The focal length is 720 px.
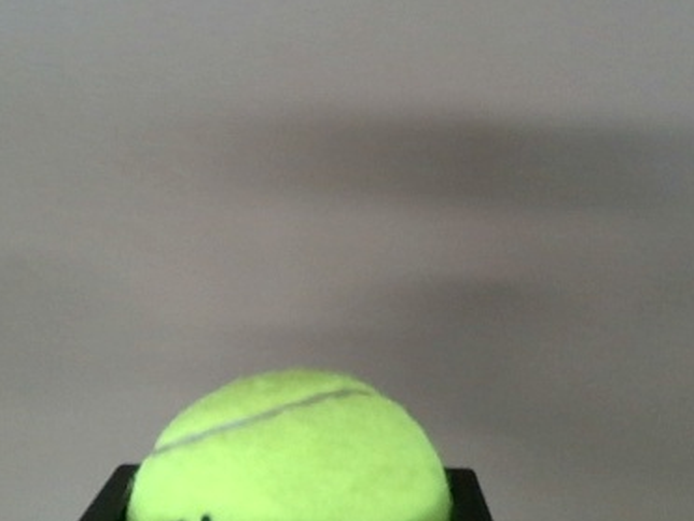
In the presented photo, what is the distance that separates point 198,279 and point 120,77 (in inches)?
3.07

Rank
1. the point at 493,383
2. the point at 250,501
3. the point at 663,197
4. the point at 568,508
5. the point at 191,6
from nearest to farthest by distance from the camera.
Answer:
the point at 250,501, the point at 191,6, the point at 663,197, the point at 493,383, the point at 568,508

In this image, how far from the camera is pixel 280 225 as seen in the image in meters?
0.265

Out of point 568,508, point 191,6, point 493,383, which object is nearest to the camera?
point 191,6

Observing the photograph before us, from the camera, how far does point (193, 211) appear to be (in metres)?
0.263

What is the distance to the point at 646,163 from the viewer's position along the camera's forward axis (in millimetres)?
260

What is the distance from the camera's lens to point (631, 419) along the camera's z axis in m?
0.300

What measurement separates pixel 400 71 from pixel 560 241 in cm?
8.8

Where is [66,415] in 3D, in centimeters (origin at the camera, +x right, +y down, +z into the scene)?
(-11.4, 6.3, 29.4)

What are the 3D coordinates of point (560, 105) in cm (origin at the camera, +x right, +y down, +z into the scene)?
(7.5, -5.4, 25.1)

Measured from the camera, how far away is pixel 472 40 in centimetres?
24.2

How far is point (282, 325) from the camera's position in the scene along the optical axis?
280 mm

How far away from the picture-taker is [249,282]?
273mm

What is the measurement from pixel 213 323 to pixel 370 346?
0.061 meters

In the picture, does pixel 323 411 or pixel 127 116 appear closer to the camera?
pixel 323 411

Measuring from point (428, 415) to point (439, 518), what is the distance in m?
0.167

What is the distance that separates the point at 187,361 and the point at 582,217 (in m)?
0.161

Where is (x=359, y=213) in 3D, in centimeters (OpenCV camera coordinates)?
(0.4, -1.7, 26.4)

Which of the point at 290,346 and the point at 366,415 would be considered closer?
the point at 366,415

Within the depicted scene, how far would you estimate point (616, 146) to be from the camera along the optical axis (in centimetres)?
25.7

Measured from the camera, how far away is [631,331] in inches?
11.24

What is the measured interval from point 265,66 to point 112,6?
54 mm
